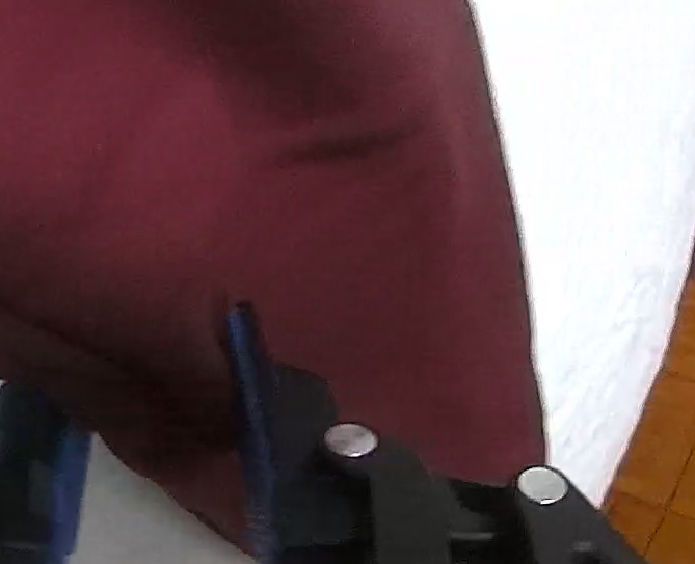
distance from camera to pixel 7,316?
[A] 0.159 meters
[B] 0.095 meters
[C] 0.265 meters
[B]
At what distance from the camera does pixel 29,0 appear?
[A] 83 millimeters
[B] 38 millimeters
[A]
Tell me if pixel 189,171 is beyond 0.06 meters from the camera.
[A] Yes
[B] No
[A]
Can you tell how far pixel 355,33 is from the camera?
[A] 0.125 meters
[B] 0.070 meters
[A]
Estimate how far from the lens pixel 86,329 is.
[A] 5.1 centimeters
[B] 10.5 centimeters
[B]
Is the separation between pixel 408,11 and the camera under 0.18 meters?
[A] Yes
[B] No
[A]
